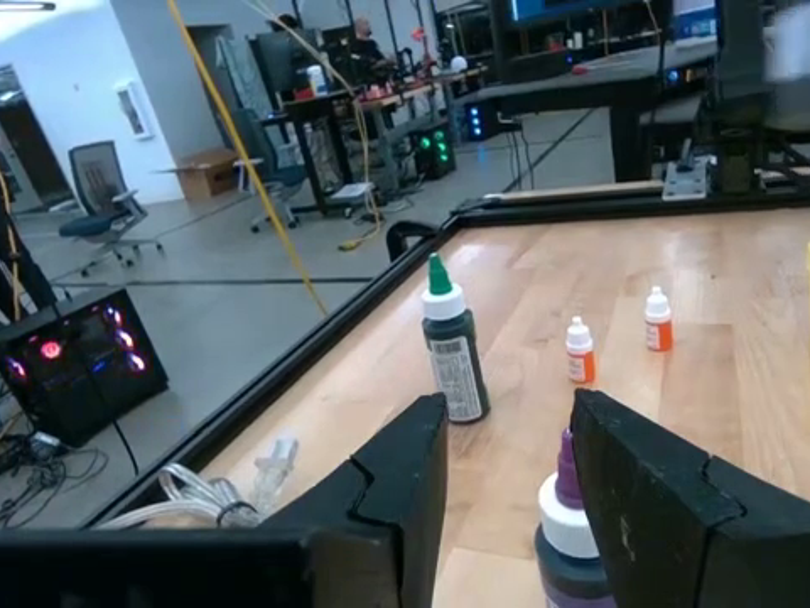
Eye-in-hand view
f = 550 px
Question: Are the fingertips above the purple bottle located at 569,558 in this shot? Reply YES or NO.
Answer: YES.

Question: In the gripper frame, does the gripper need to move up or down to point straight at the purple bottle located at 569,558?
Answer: You'd move down.

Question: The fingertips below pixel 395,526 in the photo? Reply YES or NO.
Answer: NO.

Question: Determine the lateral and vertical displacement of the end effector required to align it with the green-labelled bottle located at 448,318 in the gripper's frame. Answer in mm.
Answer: You'd move 16 mm left and 71 mm down.

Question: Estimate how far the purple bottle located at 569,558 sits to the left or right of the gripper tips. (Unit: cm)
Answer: Approximately 3.5 cm right.

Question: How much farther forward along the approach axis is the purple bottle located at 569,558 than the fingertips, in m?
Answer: Approximately 0.074 m.

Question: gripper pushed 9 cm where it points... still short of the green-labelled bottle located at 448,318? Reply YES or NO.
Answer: YES

